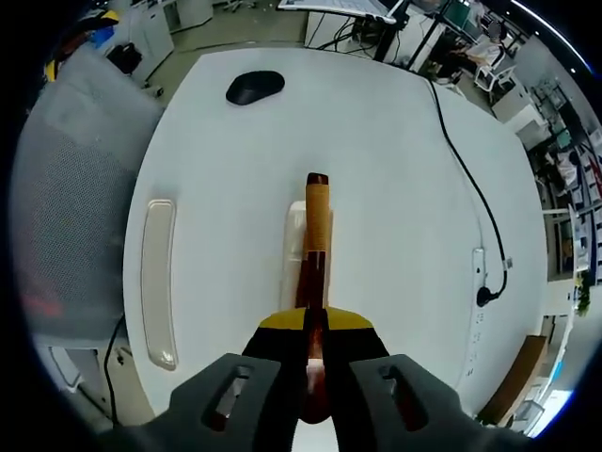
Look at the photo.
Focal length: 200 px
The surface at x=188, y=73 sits 29.2 cm from the camera.
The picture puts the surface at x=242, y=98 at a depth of 26.2 cm.
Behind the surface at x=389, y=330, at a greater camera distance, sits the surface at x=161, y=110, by 5.5 cm.
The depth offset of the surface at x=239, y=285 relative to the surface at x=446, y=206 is -6.1 cm.
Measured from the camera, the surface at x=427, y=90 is 35.8 cm away.
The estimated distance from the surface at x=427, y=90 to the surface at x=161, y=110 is 61.6 cm.
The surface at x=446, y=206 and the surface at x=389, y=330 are 21.6 cm apart.
